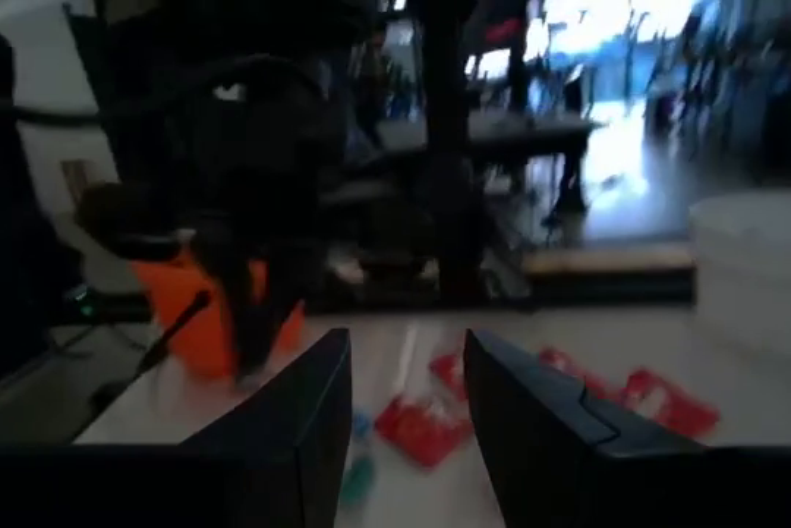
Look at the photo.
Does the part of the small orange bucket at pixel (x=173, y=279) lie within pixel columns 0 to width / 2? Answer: Yes
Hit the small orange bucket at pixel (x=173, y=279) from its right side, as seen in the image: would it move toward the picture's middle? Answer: No
